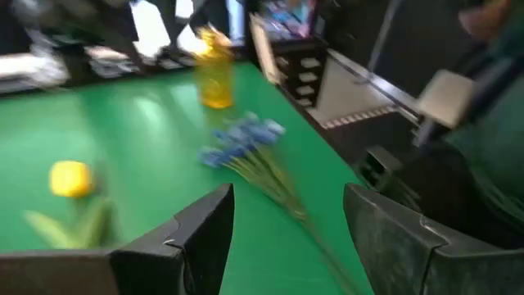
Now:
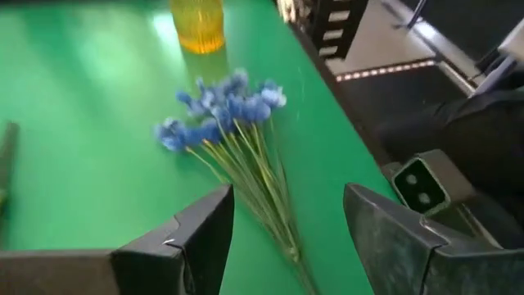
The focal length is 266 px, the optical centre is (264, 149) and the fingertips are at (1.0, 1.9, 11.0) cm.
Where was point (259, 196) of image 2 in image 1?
[276, 187]
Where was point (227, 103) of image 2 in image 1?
[245, 133]
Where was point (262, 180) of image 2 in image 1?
[276, 177]
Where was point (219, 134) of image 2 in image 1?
[243, 152]
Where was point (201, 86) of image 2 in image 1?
[227, 124]
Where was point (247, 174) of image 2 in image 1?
[267, 176]
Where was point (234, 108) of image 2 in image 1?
[252, 135]
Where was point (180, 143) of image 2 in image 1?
[216, 161]
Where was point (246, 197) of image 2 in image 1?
[268, 189]
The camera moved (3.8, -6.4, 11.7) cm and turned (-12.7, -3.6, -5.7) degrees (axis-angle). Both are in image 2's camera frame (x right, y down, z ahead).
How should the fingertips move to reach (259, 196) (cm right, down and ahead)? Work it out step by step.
Same point in image 1: (276, 187)
Lens distortion: small
With the camera's turn undone = (276, 187) rotated by (12.7, 3.6, 5.7) degrees = (292, 130)
Shift in y = 130 − 196 = -66 px
Pixels from centre = 130 − 149 = -19 px
Depth = (focal length × move down − pixels from centre × move ahead) / shift = (266 × (-6.4) − (-19) × 11.7) / (-66) = (-1702.4 − (-222.3)) / (-66) = -1480.1 / (-66) = 22.4 cm
Right of the camera = (x − centre x) × depth / focal length = (259 − 264) × 22.4 / 266 = -0.4 cm
Down from the camera = (y − centre y) × depth / focal length = (196 − 149) × 22.4 / 266 = 4.0 cm
From the fingertips = (right, down, depth) − fingertips = (-0.4, 4.0, 22.4) − (1.0, 1.9, 11.0) = (-1.4, 2.1, 11.4) cm
If I closed now, would that point be between the fingertips? no
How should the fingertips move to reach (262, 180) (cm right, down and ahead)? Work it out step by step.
Same point in image 1: (276, 177)
Lens distortion: small
With the camera's turn undone = (276, 177) rotated by (12.7, 3.6, 5.7) degrees = (293, 120)
Shift in y = 120 − 180 = -60 px
Pixels from centre = 120 − 149 = -29 px
Depth = (focal length × move down − pixels from centre × move ahead) / shift = (266 × (-6.4) − (-29) × 11.7) / (-60) = (-1702.4 − (-339.3)) / (-60) = -1363.1 / (-60) = 22.7 cm
Right of the camera = (x − centre x) × depth / focal length = (262 − 264) × 22.7 / 266 = -0.2 cm
Down from the camera = (y − centre y) × depth / focal length = (180 − 149) × 22.7 / 266 = 2.6 cm
From the fingertips = (right, down, depth) − fingertips = (-0.2, 2.6, 22.7) − (1.0, 1.9, 11.0) = (-1.2, 0.7, 11.7) cm
If I closed now, would that point be between the fingertips? no
